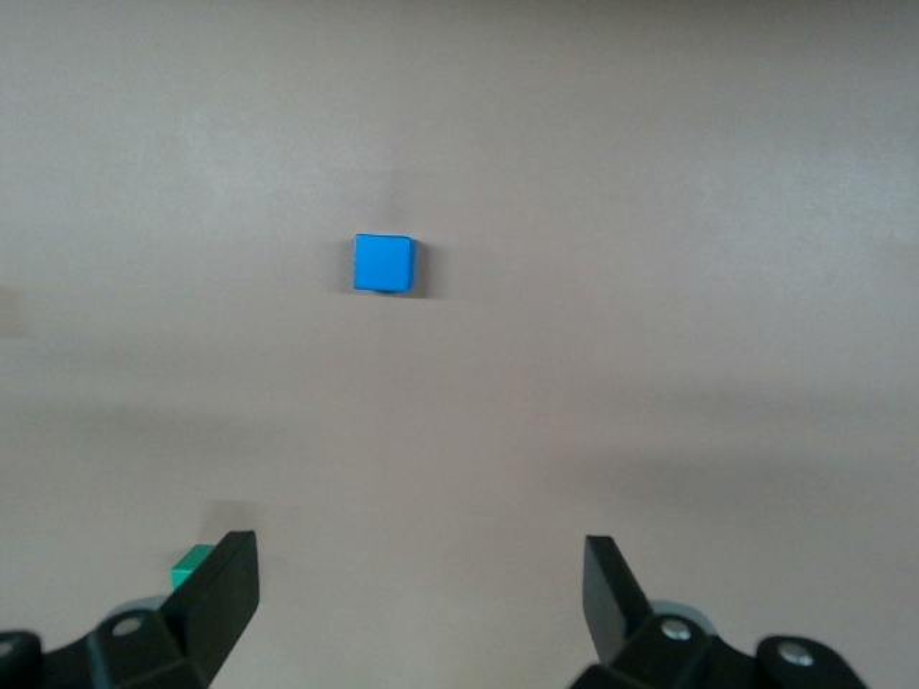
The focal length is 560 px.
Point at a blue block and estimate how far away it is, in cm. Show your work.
Position in the image: (384, 257)
Opposite edges: (353, 262), (412, 264)
Span in the image = √((412 - 353)² + (264 - 262)²) = 59 px
Real span ≈ 5.2 cm
Depth = focal length × real span / span in the image = 560 × 5.2 / 59 = 49.4 cm
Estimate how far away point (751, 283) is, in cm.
52.7
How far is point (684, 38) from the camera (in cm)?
49.6
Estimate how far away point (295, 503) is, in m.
0.585
